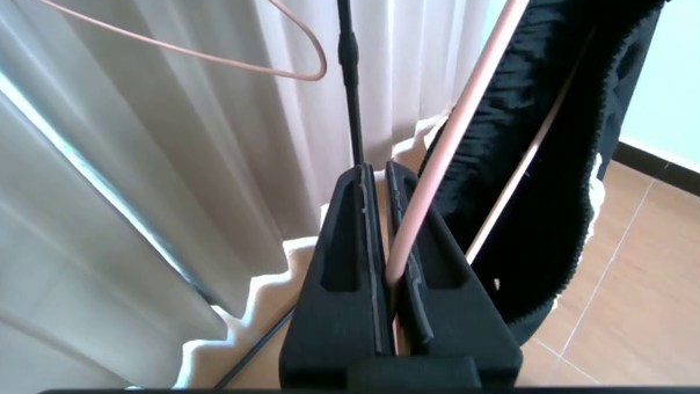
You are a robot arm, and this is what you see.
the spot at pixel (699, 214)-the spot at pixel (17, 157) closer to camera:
The spot at pixel (17, 157).
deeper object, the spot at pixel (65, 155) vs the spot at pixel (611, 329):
The spot at pixel (611, 329).
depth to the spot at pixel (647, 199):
136.6 cm.
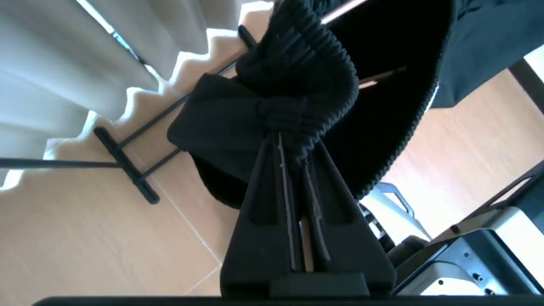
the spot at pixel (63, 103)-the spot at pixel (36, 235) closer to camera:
The spot at pixel (63, 103).
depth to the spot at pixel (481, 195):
132.0 cm.
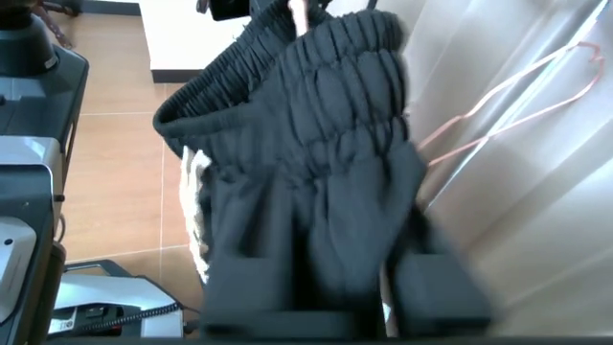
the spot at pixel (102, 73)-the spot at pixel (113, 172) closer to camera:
The spot at pixel (113, 172).
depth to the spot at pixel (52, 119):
44.5 cm.
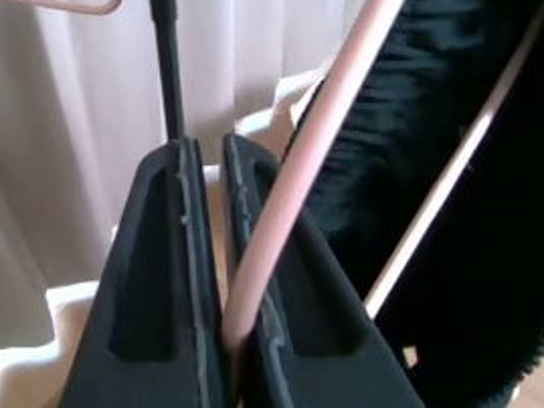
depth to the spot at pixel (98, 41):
90.1 cm.
